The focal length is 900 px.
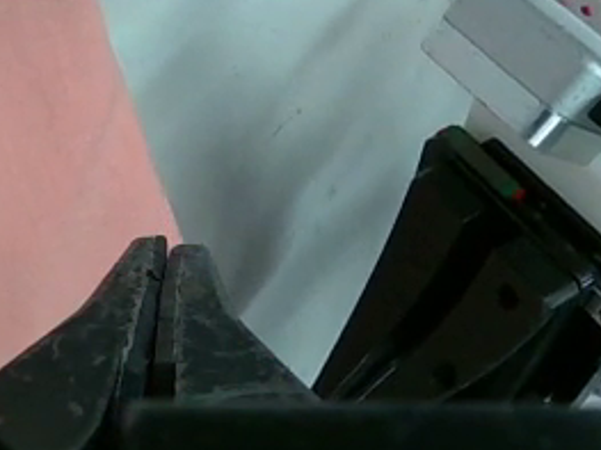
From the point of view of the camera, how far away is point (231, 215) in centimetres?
32.6

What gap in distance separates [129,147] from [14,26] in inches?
1.72

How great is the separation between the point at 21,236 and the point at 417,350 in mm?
121

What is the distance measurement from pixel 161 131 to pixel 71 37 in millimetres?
87

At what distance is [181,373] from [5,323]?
134 millimetres

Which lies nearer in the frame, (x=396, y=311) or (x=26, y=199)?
(x=26, y=199)

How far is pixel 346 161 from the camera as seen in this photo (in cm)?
38.2

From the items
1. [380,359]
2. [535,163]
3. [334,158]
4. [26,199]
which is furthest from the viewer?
[334,158]

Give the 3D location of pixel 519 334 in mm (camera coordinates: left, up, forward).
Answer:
(-56, -28, 241)

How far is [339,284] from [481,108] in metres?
0.160

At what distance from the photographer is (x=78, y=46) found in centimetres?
19.9

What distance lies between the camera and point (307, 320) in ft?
1.276

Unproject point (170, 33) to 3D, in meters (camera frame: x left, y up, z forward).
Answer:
(0.041, 0.060, 0.275)

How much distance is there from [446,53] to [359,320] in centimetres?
9.3

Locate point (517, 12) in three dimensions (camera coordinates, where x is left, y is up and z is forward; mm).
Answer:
(-49, 48, 207)

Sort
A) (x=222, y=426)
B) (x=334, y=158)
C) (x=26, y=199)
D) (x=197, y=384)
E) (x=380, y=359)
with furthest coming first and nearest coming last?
1. (x=334, y=158)
2. (x=380, y=359)
3. (x=26, y=199)
4. (x=197, y=384)
5. (x=222, y=426)

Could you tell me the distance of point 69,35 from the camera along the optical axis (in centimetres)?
19.7

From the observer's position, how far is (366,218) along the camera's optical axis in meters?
0.408

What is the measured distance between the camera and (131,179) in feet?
0.732

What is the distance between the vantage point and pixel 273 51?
321 millimetres

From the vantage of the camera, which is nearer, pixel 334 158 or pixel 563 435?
pixel 563 435

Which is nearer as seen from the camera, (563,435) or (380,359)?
(563,435)

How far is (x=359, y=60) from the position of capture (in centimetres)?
37.0
